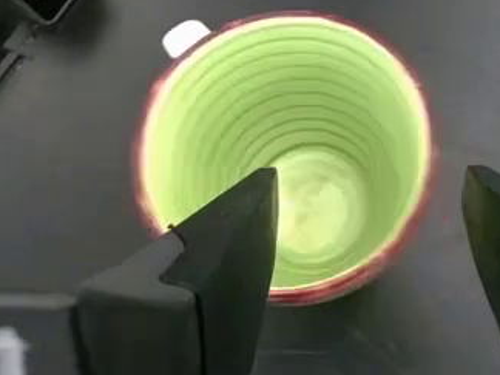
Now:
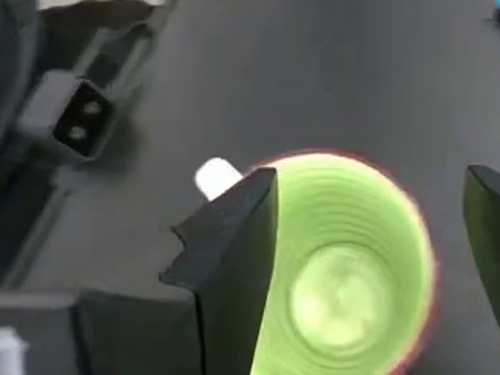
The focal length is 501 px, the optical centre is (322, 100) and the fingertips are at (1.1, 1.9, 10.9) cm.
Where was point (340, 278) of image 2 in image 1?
[315, 184]
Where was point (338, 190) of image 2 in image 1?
[324, 74]
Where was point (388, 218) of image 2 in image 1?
[380, 114]
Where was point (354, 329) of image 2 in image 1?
[323, 238]
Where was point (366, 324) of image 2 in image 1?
[337, 234]
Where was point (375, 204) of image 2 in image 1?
[366, 96]
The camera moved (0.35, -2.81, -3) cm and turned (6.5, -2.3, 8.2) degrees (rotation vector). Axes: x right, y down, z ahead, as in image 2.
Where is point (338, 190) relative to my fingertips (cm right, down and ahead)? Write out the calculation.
In image 1: (324, 74)
Lens distortion: small
Without the rotation = (324, 74) rotated by (-6.5, 2.3, -8.2) degrees = (344, 129)
Parallax in y = 129 − 190 = -61 px
Pixels from centre = 129 − 100 = 29 px
Depth = (focal length × move down − pixels from centre × move ahead) ÷ parallax = (501 × (-2.81) − 29 × (-3)) ÷ (-61) = (-1407.81 − (-87)) ÷ (-61) = -1320.81 ÷ (-61) = 21.7 cm
Right of the camera = (x − centre x) × depth ÷ focal length = (338 − 322) × 21.7 ÷ 501 = 0.7 cm
Down from the camera = (y − centre y) × depth ÷ focal length = (190 − 100) × 21.7 ÷ 501 = 3.9 cm
Offset = (right, down, depth) − fingertips = (0.7, 3.9, 21.7) − (1.1, 1.9, 10.9) = (-0.4, 2.0, 10.8) cm
Between the fingers? no
